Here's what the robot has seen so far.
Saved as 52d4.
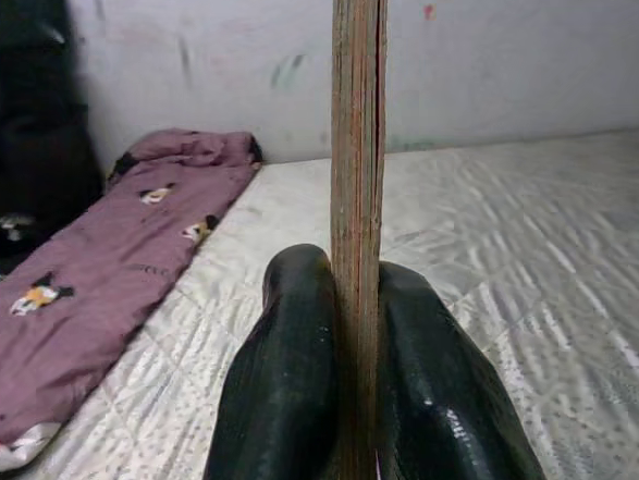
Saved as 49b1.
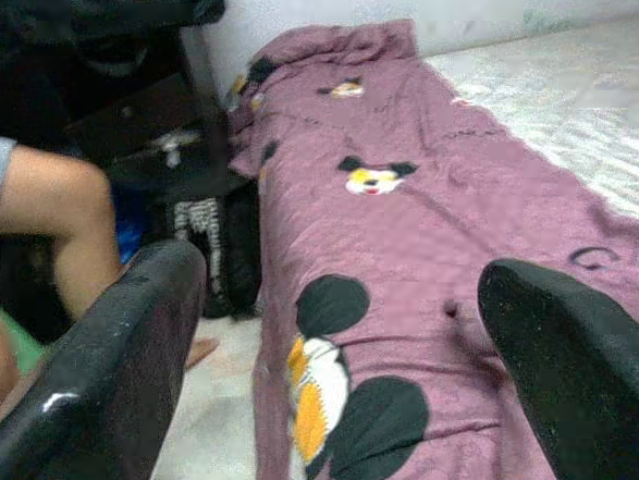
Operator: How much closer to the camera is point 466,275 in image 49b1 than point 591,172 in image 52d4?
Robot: 0.57 meters
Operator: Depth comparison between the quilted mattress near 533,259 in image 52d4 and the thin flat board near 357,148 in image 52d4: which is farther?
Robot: the quilted mattress
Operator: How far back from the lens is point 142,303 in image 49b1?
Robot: 0.07 meters
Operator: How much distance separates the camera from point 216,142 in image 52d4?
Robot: 1.37 meters
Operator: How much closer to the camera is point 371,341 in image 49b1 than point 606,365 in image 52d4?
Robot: 0.10 meters
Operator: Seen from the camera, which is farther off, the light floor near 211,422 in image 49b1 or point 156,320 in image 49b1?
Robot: the light floor near 211,422 in image 49b1
